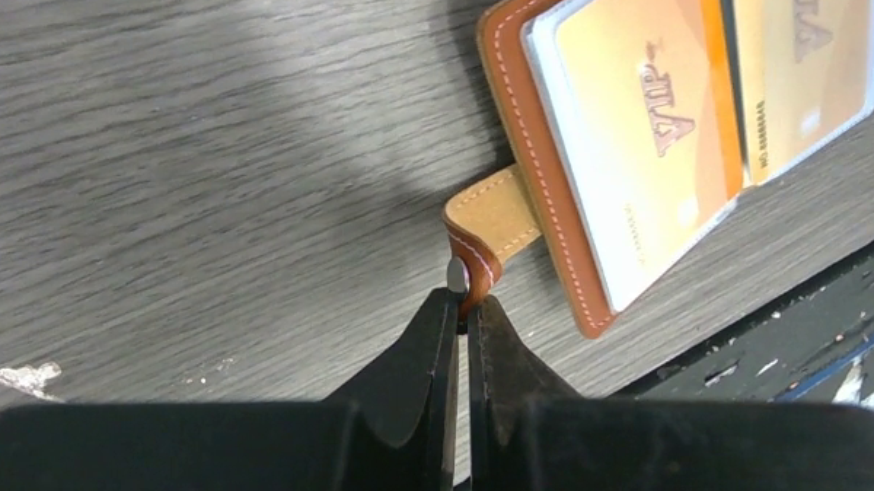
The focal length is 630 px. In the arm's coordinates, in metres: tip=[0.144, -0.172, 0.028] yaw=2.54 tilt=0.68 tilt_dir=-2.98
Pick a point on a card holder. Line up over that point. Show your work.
Card holder: pixel (514, 207)
Spot straight below the gripper: (419, 267)
Gap right in the picture ~ 0.025 m
Gap up in the picture ~ 0.015 m
Picture right, in the arm's axes = (cos(yaw), sin(yaw)) = (cos(2.54), sin(2.54)) = (-0.824, 0.566)
Picture up, in the arm's axes = (-sin(yaw), cos(yaw)) = (-0.566, -0.824)
Move = gap right * picture right + gap up * picture up = 0.025 * (-0.824, 0.566) + 0.015 * (-0.566, -0.824) = (-0.029, 0.002) m
New position = tip + move = (0.144, -0.172) + (-0.029, 0.002) = (0.115, -0.170) m
Length of the move = sqrt((-0.029)**2 + 0.002**2) = 0.029 m
Already lined up (within 0.02 m)? 0.029 >= 0.02, so no
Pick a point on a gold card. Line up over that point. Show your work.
Gold card: pixel (640, 40)
Spot straight below the gripper: (419, 267)
Gap right in the picture ~ 0.055 m
Gap up in the picture ~ 0.056 m
Picture right, in the arm's axes = (cos(yaw), sin(yaw)) = (cos(2.54), sin(2.54)) = (-0.824, 0.566)
Picture up, in the arm's axes = (-sin(yaw), cos(yaw)) = (-0.566, -0.824)
Move = gap right * picture right + gap up * picture up = 0.055 * (-0.824, 0.566) + 0.056 * (-0.566, -0.824) = (-0.077, -0.015) m
New position = tip + move = (0.144, -0.172) + (-0.077, -0.015) = (0.067, -0.187) m
Length of the move = sqrt((-0.077)**2 + (-0.015)**2) = 0.078 m
Already lined up (within 0.02 m)? 0.078 >= 0.02, so no
